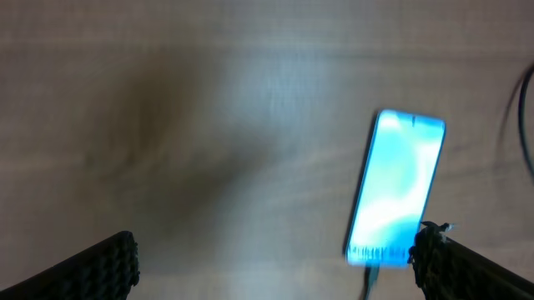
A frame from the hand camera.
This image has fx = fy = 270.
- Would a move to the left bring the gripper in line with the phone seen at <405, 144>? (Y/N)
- N
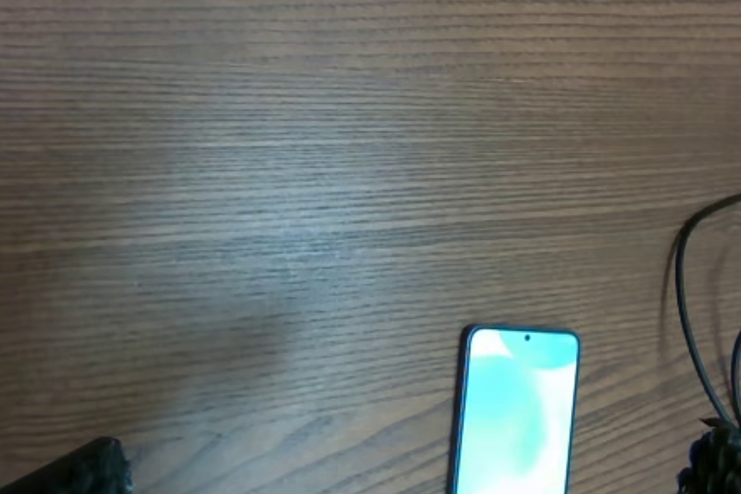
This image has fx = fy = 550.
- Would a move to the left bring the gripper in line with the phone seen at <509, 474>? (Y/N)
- N
